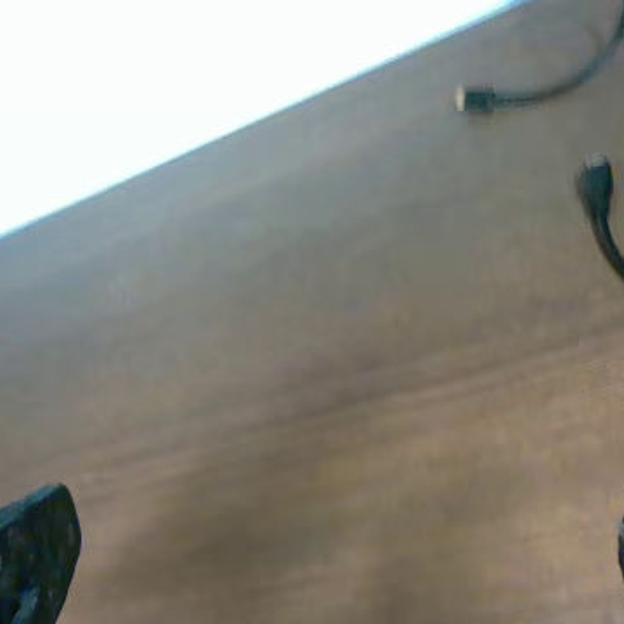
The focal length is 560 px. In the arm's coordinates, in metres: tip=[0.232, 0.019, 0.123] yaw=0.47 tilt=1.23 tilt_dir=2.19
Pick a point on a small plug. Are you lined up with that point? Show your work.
Small plug: pixel (474, 97)
Going straight down, the gripper lands: below the picture
Error right in the picture ≈ 0.045 m
Error up in the picture ≈ 0.378 m
Picture right, in the arm's axes = (cos(yaw), sin(yaw)) = (cos(0.47), sin(0.47)) = (0.892, 0.453)
Picture up, in the arm's axes = (-sin(yaw), cos(yaw)) = (-0.453, 0.892)
Move = error right × picture right + error up × picture up = 0.045 × (0.892, 0.453) + 0.378 × (-0.453, 0.892) = (-0.131, 0.358) m
New position = tip + move = (0.232, 0.019) + (-0.131, 0.358) = (0.101, 0.377) m
Distance to move = √((-0.131)² + 0.358²) = 0.381 m
Lined up (within 0.02 m)? 0.381 ≥ 0.02, so no
